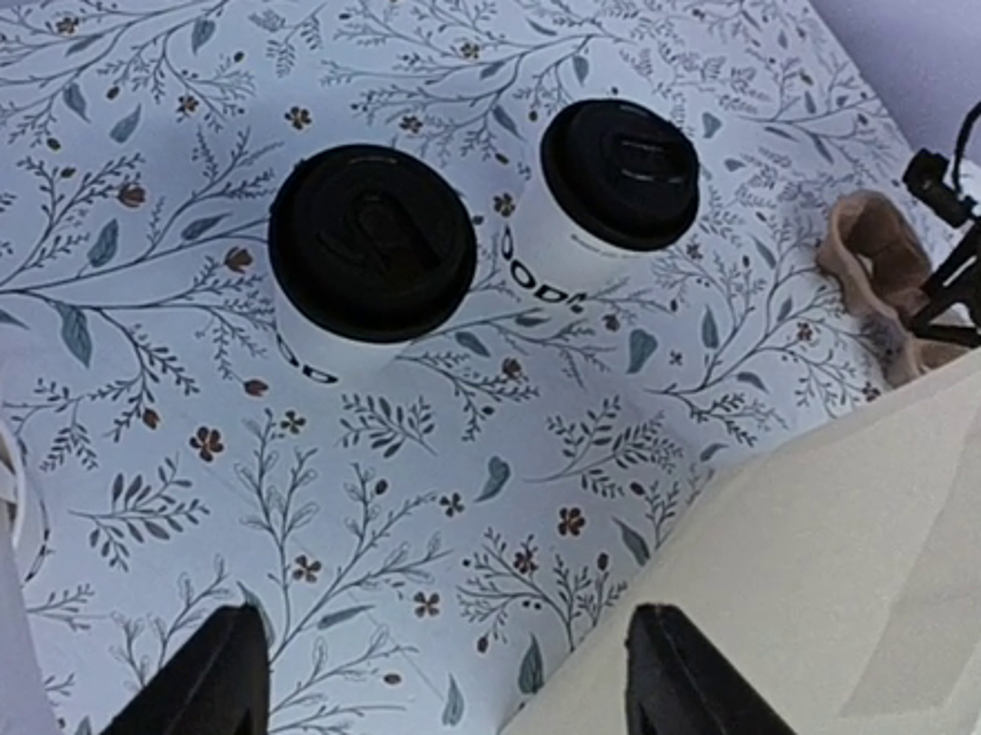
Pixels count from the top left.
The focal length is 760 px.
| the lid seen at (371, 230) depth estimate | 30.2 cm |
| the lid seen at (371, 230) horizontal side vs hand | left |
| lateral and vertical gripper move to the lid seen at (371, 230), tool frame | left 3.1 cm / down 3.3 cm |
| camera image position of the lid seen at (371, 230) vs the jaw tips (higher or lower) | higher |
